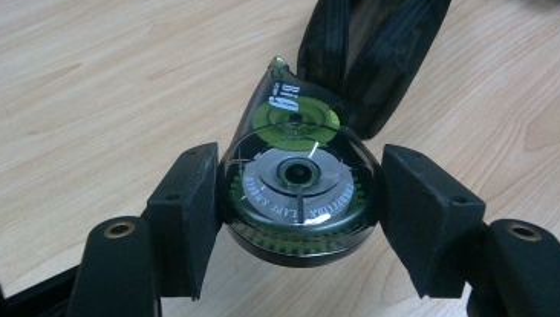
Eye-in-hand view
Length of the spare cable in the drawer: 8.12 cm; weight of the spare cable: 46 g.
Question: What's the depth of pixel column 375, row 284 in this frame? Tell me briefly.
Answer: Roughly 17.1 centimeters from the viewpoint.

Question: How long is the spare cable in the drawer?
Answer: 8.12 cm

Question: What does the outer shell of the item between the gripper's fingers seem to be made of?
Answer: It seems to be made of clear, smoky-tinted plastic.

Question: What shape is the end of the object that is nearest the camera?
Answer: Rounded

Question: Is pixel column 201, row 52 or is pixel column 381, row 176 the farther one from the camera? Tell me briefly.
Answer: Pixel column 201, row 52.

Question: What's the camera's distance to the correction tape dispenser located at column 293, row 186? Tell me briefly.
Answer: Approximately 9.4 centimeters.

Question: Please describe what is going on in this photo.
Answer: A dark two-fingered gripper is holding a see-through plastic item with green and grey round parts inside it. A black pouch or case lies just behind it. Everything is above a pale surface with a wood-grain pattern.

